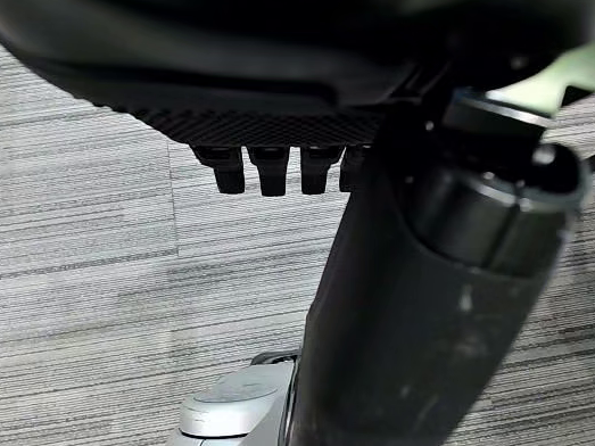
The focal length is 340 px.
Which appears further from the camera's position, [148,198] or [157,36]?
[148,198]

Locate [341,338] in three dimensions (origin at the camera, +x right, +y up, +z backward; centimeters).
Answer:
(0.8, -2.0, -5.9)

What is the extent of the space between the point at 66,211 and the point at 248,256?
1.097ft

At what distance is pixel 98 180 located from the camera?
2.085 feet

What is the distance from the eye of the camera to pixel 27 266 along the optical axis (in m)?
0.592

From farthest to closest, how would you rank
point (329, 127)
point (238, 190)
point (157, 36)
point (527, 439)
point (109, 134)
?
1. point (109, 134)
2. point (527, 439)
3. point (238, 190)
4. point (329, 127)
5. point (157, 36)

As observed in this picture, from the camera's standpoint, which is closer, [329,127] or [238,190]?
[329,127]

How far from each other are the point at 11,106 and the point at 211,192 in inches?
16.65

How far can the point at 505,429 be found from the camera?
531 millimetres

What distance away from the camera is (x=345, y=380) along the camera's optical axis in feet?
0.198

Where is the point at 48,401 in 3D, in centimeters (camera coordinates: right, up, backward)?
(-39.3, -28.2, -54.1)

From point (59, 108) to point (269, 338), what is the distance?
0.586 meters

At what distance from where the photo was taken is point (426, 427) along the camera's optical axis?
0.200ft

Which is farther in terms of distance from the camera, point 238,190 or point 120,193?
point 120,193

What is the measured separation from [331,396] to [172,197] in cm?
61.7

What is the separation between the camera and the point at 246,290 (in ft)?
1.927

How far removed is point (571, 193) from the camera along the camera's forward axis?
4.3 centimetres

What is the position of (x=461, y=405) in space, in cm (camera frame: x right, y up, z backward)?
(2.9, -3.2, -5.9)

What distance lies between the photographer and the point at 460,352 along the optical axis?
5.3cm

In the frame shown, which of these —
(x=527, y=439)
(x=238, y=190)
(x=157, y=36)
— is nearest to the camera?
(x=157, y=36)

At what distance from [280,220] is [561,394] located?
542mm

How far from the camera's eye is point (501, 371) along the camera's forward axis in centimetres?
55.6

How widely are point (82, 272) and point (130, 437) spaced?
27.8cm
